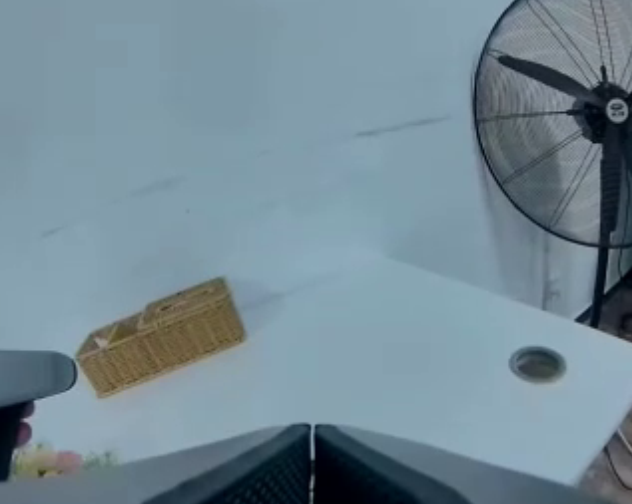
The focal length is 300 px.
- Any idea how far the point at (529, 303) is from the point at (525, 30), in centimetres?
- About 91.4 centimetres.
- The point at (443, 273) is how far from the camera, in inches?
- About 31.9 inches.
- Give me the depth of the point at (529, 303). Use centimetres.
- About 99.6 centimetres.
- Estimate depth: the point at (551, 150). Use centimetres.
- About 69.8 centimetres.
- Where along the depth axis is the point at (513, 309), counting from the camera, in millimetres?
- About 395 millimetres.
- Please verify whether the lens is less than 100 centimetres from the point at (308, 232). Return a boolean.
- True
